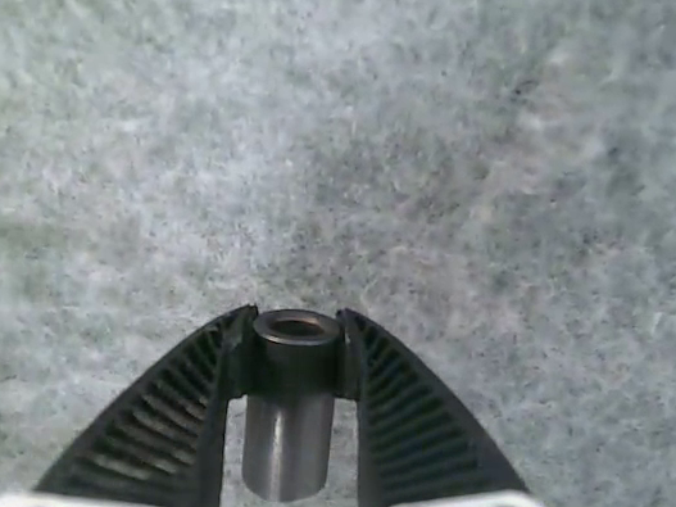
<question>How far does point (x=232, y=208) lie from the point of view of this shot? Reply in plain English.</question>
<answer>From the lens, point (x=232, y=208) is about 5.4 inches away.</answer>
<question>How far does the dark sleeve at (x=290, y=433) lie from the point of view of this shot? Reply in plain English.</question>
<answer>From the lens, the dark sleeve at (x=290, y=433) is about 4.7 inches away.</answer>
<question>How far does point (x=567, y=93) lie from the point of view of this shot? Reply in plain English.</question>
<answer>From the lens, point (x=567, y=93) is about 5.1 inches away.</answer>
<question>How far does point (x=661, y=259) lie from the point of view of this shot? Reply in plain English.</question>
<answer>From the lens, point (x=661, y=259) is about 5.5 inches away.</answer>
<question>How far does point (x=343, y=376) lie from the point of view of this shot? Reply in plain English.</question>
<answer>From the lens, point (x=343, y=376) is about 4.8 inches away.</answer>
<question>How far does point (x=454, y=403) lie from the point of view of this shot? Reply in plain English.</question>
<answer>From the lens, point (x=454, y=403) is about 3.9 inches away.</answer>
